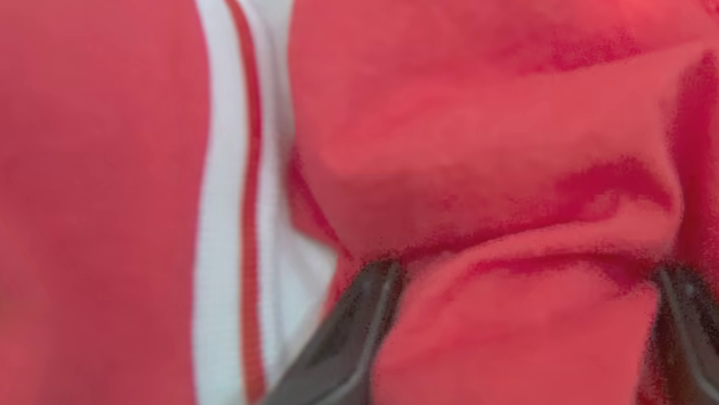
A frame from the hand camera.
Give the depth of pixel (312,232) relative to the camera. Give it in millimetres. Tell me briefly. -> 104 mm, roughly.
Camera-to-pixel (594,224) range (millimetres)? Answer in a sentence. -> Pixel (594,224) sits about 88 mm away.
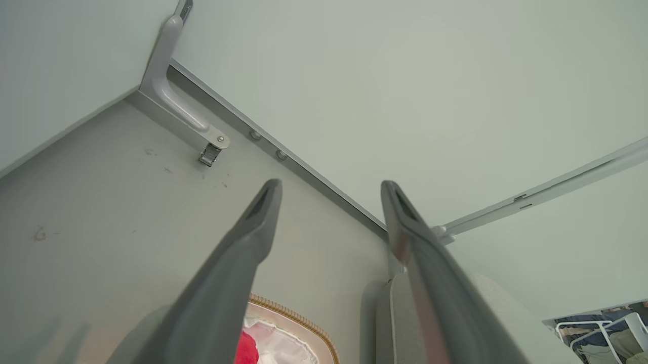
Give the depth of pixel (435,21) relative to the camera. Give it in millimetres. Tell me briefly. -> 452 mm, roughly.
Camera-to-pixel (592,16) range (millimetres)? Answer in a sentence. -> Pixel (592,16) sits about 403 mm away.
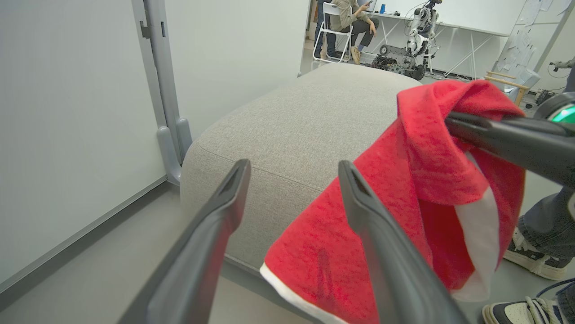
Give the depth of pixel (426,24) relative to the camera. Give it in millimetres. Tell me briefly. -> 2309 mm, roughly.
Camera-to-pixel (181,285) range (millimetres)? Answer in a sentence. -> Pixel (181,285) sits about 51 mm away.
